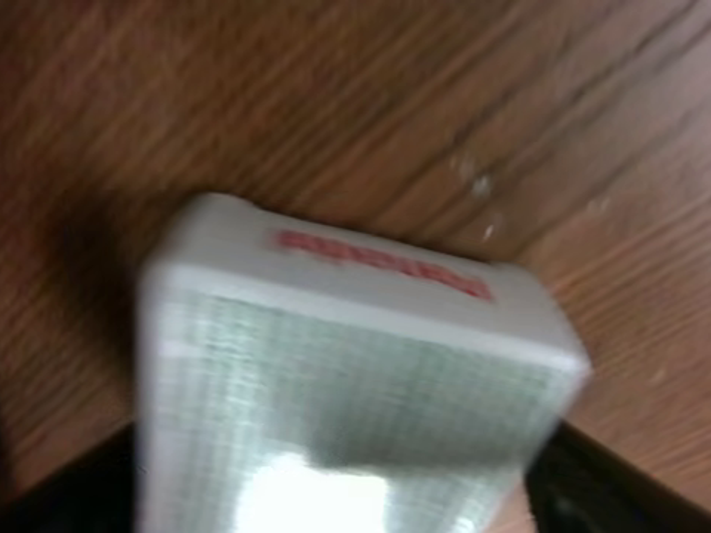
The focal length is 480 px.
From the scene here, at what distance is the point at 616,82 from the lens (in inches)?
2.66

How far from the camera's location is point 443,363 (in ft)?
0.203

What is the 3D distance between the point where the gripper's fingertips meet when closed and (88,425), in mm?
53

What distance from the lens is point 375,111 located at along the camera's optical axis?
2.72 inches

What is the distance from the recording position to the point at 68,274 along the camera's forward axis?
0.266 feet

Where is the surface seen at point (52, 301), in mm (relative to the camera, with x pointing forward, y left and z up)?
(84, 53, -6)

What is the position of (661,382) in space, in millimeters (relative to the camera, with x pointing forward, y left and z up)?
(92, -58, -22)

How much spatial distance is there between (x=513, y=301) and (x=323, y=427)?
3.3cm

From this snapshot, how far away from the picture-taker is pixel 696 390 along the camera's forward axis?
3.63 inches

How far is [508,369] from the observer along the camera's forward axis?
0.063 meters

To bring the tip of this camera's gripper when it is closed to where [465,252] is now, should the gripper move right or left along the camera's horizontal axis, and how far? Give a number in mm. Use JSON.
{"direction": "right", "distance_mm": 20}

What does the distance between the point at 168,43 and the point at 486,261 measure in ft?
0.190

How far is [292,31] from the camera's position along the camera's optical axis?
6.4cm

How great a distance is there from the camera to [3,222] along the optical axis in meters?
0.077

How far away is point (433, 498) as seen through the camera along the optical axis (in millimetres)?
74

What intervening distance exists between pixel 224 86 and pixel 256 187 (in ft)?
0.050

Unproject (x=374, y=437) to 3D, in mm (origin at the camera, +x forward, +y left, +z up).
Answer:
(68, -3, -24)

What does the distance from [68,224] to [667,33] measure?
0.304 ft

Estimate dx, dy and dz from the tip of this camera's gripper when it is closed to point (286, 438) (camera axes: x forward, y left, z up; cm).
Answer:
(-2.9, 0.8, 1.0)
